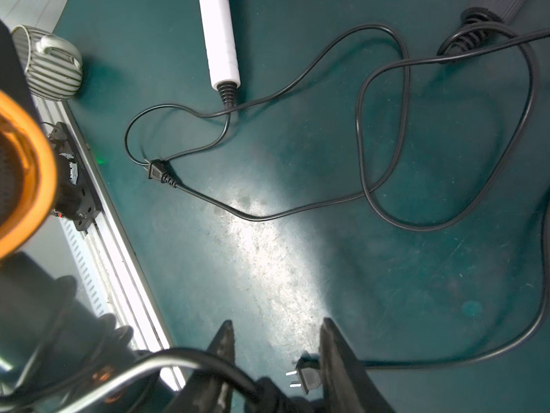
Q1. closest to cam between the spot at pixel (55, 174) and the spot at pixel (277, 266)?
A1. the spot at pixel (55, 174)

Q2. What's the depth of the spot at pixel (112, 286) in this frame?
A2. about 39.5 cm

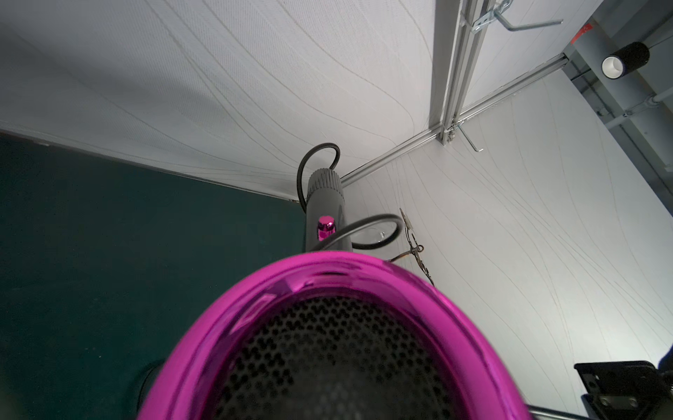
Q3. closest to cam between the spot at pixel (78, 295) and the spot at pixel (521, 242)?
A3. the spot at pixel (78, 295)

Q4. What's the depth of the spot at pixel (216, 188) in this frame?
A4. about 53.4 cm

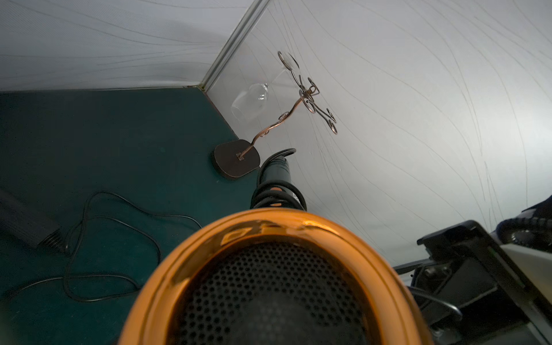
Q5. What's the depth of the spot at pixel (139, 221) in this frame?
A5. about 37.5 cm

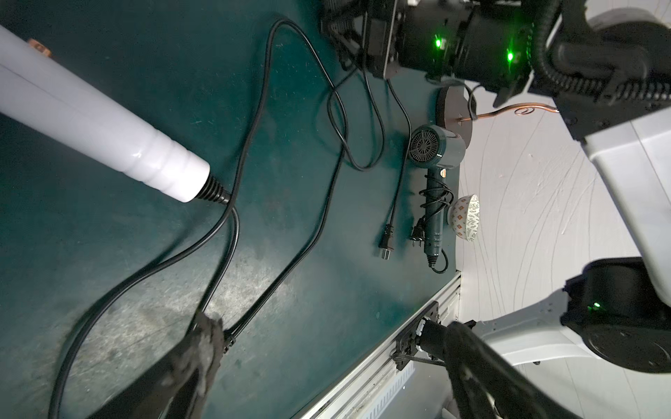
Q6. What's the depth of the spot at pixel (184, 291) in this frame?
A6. about 19.5 cm

